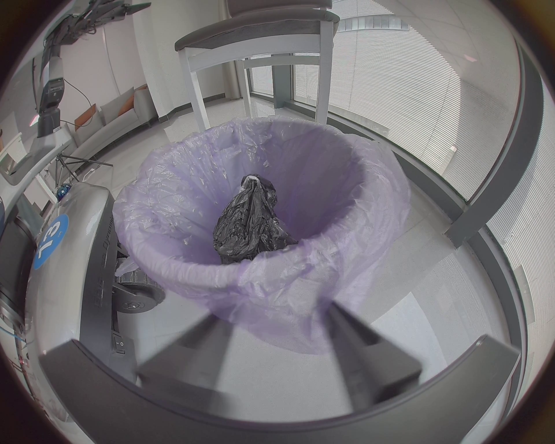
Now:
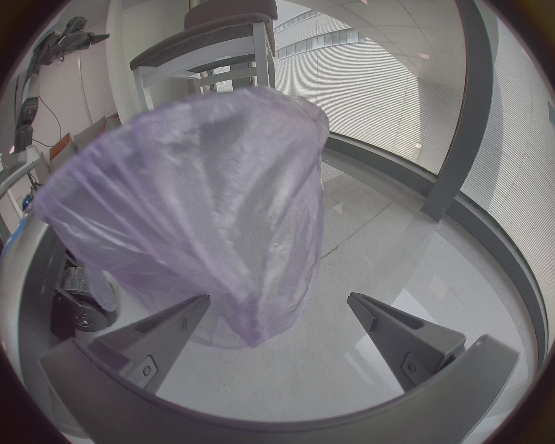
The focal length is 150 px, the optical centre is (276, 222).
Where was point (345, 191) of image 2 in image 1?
hidden
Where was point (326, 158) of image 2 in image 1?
hidden
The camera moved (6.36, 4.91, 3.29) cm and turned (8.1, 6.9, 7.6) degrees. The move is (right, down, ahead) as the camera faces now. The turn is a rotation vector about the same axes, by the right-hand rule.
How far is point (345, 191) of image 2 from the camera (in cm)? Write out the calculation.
Same point in image 1: hidden, so can't triangulate
Depth ≈ 39.5 cm
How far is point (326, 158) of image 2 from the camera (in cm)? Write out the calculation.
Same point in image 1: hidden, so can't triangulate
Depth ≈ 56.4 cm
